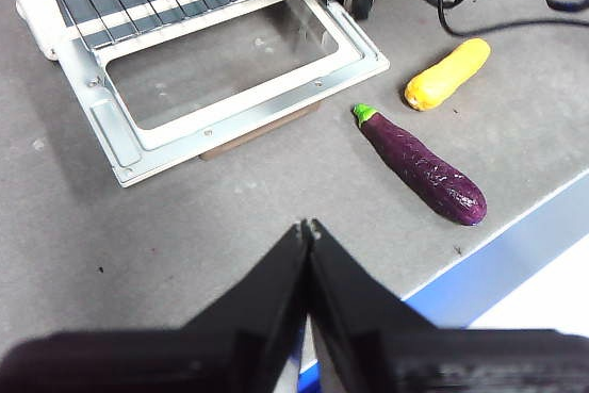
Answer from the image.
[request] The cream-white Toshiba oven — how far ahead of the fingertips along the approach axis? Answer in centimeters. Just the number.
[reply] 42.0
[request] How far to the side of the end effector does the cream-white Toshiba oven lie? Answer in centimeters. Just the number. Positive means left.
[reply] +13.4
